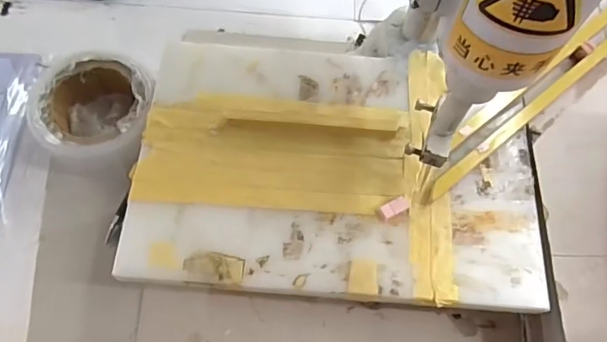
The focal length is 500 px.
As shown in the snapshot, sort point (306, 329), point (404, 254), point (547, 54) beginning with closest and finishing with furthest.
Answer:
1. point (547, 54)
2. point (404, 254)
3. point (306, 329)

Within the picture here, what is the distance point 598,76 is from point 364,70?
0.196 m

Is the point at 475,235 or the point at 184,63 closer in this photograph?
the point at 475,235

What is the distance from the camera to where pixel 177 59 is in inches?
15.95

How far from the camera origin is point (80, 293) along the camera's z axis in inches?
15.47

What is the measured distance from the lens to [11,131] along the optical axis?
1.450 ft

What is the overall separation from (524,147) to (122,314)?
1.101 feet

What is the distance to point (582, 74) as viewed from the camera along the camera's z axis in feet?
1.360

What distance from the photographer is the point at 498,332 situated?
39.7 centimetres

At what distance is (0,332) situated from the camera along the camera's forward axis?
0.374 m

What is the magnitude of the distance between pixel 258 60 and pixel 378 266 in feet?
0.626

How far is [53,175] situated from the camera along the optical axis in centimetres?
42.8

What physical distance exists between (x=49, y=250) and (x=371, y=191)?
261 millimetres

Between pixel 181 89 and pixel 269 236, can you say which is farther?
pixel 181 89

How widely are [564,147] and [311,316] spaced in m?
0.238

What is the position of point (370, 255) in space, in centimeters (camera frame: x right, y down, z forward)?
(4.7, 5.9, 35.4)

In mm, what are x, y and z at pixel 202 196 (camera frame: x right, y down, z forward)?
(-73, 19, 366)

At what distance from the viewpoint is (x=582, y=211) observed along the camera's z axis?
0.374m

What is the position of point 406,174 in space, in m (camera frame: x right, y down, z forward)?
(0.077, 0.003, 0.379)

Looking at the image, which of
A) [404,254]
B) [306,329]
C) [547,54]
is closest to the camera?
[547,54]

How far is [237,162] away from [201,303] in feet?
0.374

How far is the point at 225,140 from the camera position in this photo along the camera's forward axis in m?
0.381

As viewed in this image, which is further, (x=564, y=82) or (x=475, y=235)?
(x=564, y=82)
